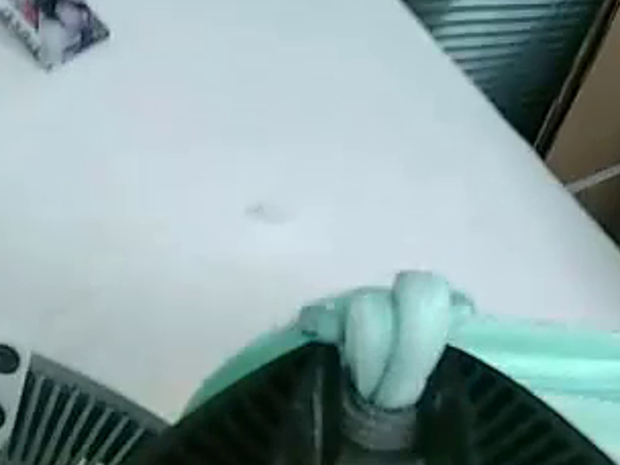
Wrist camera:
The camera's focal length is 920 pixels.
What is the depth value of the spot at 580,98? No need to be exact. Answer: 109 cm, roughly.
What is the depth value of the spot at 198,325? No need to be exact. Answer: 41 cm, roughly.
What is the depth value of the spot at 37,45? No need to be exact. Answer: 48 cm, roughly.
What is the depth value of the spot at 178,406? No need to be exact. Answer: 38 cm, roughly.
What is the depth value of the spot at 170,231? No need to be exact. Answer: 44 cm, roughly.
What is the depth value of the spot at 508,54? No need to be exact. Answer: 112 cm, roughly.
